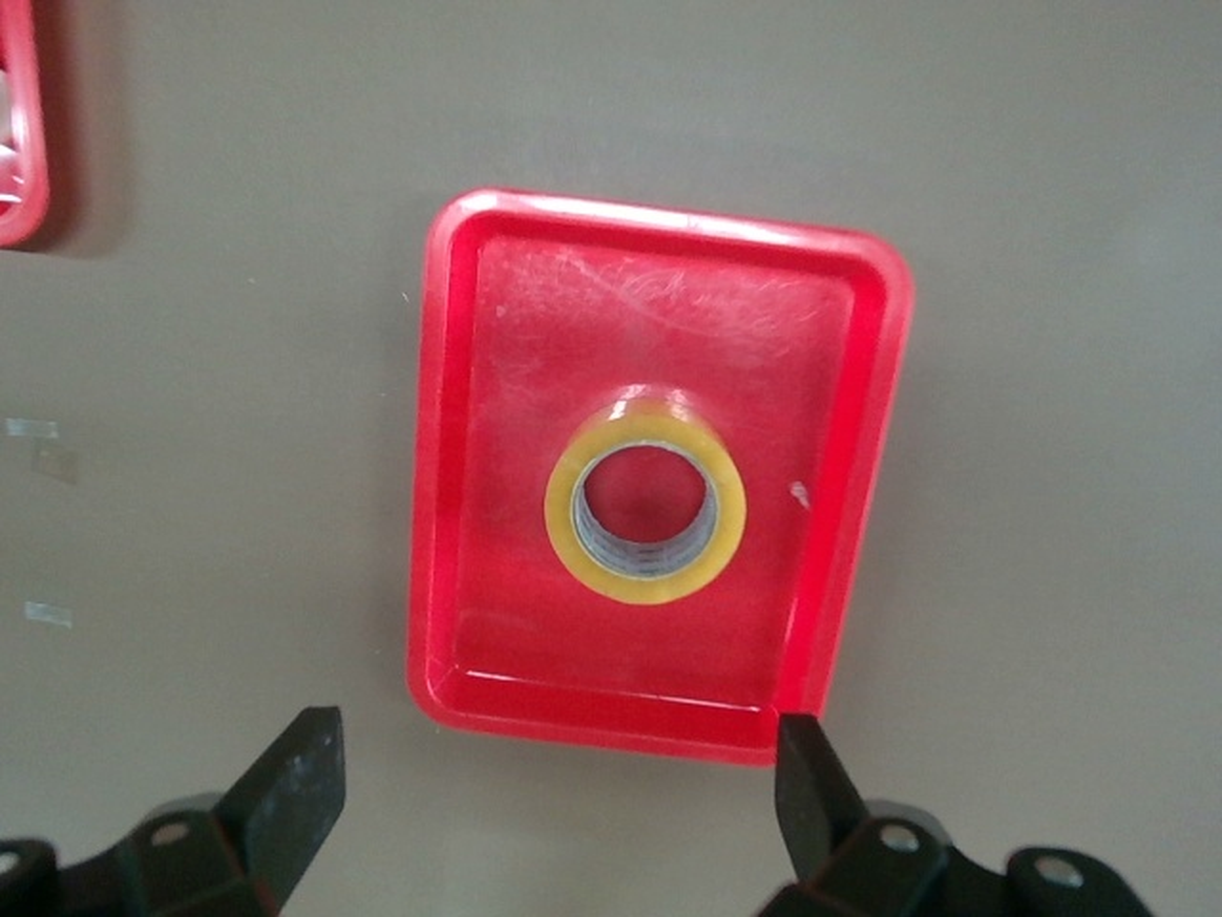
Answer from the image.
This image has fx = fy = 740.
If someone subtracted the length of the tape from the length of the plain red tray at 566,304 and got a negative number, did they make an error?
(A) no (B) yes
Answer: (B)
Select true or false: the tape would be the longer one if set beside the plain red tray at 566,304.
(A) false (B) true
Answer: (A)
